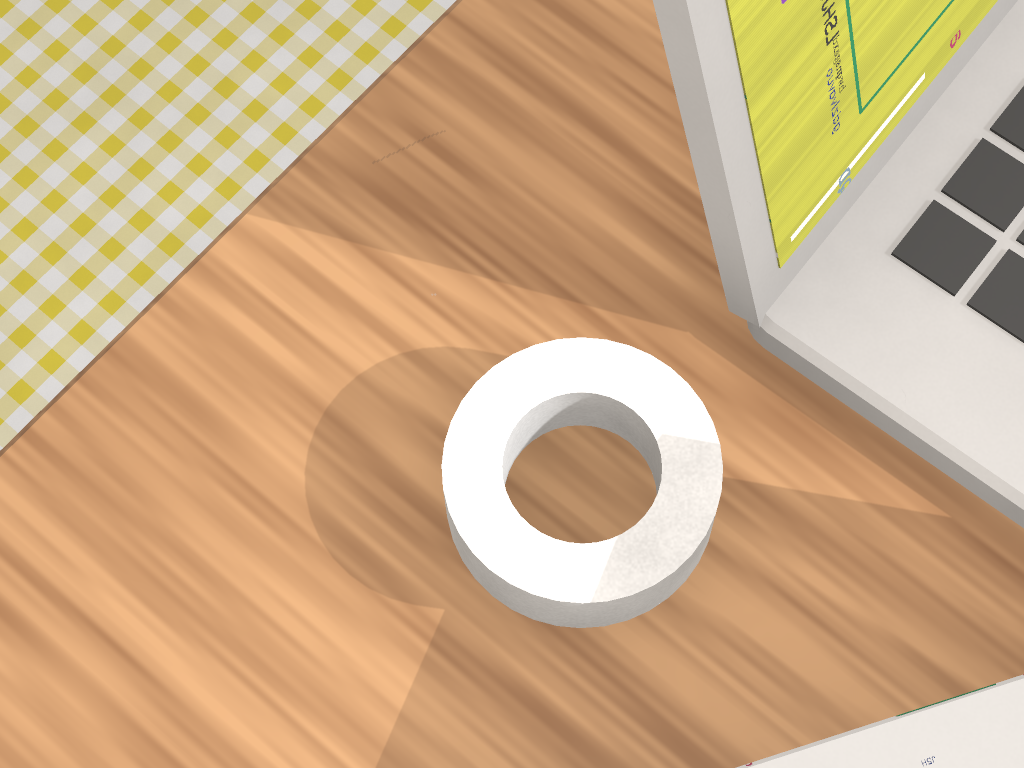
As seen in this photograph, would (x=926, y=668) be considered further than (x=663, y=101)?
No

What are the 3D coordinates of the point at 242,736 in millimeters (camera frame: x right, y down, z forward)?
(-54, 71, 389)

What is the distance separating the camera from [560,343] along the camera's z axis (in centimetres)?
39.9

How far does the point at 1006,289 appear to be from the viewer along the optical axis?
1.341 ft

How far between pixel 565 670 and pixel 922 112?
14.4 centimetres

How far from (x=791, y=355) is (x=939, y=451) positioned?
37mm

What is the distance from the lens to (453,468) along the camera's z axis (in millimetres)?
389

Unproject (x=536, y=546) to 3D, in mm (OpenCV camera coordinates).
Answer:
(5, 32, 383)

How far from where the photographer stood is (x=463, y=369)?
1.371 feet

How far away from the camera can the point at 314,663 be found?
395mm

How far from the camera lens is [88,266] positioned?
111.6 cm

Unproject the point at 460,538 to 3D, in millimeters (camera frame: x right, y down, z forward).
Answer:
(-10, 31, 386)

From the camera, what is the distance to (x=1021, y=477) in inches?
15.53

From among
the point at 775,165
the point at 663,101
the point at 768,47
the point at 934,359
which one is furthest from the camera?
the point at 663,101

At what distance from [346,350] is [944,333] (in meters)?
0.13

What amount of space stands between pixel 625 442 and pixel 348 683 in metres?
0.08

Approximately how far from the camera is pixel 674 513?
38.5cm

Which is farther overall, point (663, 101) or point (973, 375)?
point (663, 101)

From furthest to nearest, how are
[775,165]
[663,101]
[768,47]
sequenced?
[663,101], [775,165], [768,47]

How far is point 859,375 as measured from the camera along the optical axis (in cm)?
40.3

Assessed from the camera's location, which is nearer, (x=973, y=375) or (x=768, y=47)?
(x=768, y=47)

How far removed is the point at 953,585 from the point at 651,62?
137 millimetres

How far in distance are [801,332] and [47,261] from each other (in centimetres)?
78.5
